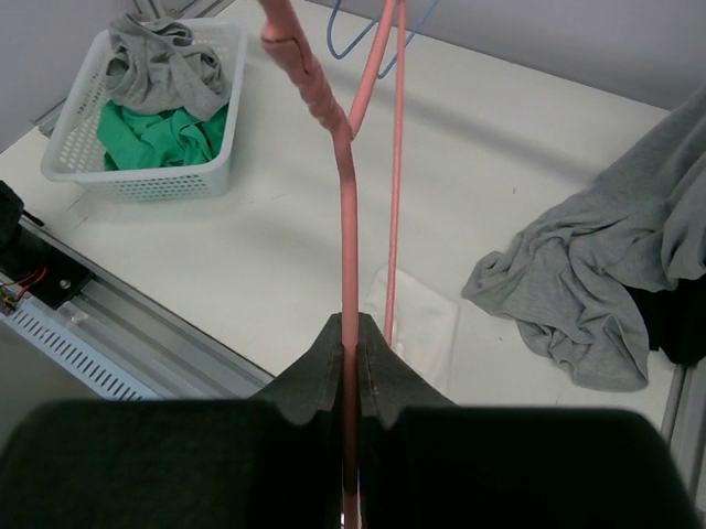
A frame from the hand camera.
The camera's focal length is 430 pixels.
Depth to pixel [649, 175], please. Give it in mm.
Answer:
565
Camera-to-pixel [661, 342] range, in mm?
Answer:
520
Tell me how far into the scene pixel [274, 140] sits, measured from the camera. Give it in mm.
Answer:
730
Pixel [452, 17] and pixel [588, 315]: which one is nearer to the camera?
Answer:
pixel [588, 315]
I want to know how far pixel [624, 319] is from the camera. Give it in mm.
Answer:
513
Based on this photo, what's the distance between pixel [624, 319] and pixel [588, 315], in mm?
Answer:
40
distance from camera to pixel [94, 245], in mm?
Answer:
646
